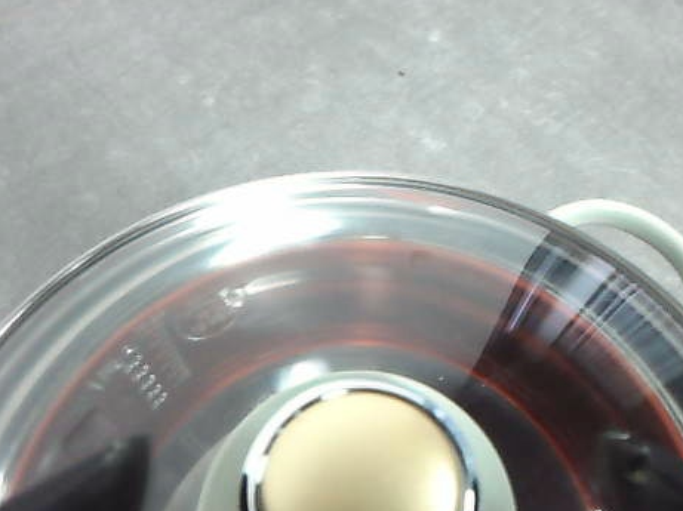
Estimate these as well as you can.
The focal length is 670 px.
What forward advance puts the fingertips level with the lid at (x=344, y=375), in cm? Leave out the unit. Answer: 1.8
